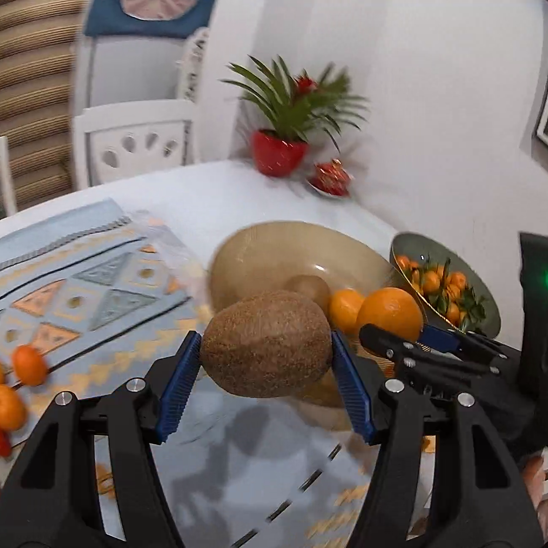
### Could you tell me whether the kiwi at [267, 345] would fit into a gap 2.9cm wide? (Y/N)
N

### Please tell me the depth of the potted plant at [299, 105] as seen from the camera. [cm] Just the number.
53

